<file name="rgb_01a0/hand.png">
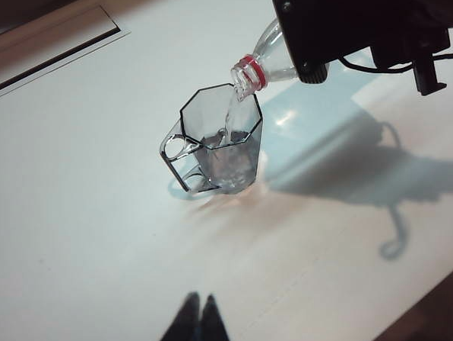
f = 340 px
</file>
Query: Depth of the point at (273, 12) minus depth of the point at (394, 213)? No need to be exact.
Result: 8 inches
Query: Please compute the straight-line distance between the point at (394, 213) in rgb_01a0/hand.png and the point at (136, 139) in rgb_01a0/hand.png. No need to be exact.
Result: 13 inches
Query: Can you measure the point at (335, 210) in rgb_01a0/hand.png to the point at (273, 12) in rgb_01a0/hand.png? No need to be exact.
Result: 14 inches
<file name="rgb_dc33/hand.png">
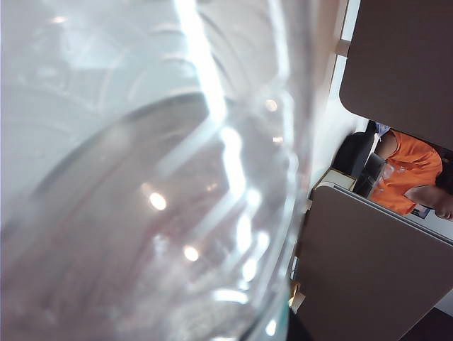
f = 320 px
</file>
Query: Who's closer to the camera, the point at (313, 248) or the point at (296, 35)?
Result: the point at (296, 35)
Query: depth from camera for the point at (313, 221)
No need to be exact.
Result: 32 inches
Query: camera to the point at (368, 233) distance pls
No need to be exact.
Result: 28 inches
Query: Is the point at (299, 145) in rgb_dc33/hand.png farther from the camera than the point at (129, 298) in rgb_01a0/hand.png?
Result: yes
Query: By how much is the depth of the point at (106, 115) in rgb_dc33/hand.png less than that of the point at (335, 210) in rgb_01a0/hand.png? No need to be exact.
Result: 7 inches
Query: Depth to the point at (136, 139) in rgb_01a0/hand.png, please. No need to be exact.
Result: 18 inches
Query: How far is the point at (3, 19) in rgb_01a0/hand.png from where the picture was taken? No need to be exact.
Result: 23 inches
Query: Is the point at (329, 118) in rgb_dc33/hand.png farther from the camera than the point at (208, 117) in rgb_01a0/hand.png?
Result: yes
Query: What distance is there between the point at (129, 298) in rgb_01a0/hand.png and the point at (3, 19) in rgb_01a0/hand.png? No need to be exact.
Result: 21 inches
